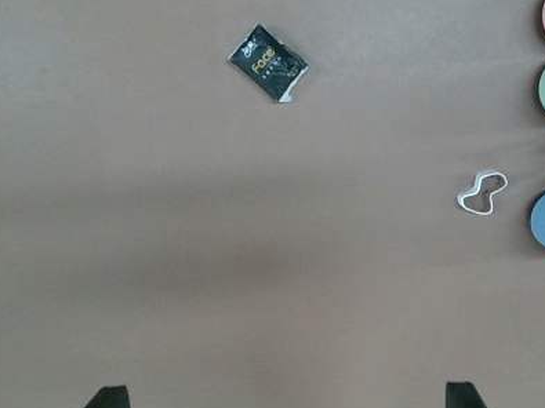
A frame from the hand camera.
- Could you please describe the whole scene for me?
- A mostly empty greyish-brown surface is seen from above, with a small dark packet near the top and a thin, curvy loop towards the right. Parts of a few rounded, coloured objects show at the right edge. Two dark gripper tips are visible along the bottom.
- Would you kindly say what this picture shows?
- The picture shows a plain, flat surface with a few small items on it, seen from above with dark gripper tips at the bottom edge.
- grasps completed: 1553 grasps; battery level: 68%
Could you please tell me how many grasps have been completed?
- 1553 grasps have been completed.
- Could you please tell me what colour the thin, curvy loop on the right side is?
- The thin, curvy loop is white.
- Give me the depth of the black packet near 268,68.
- 23.8 inches
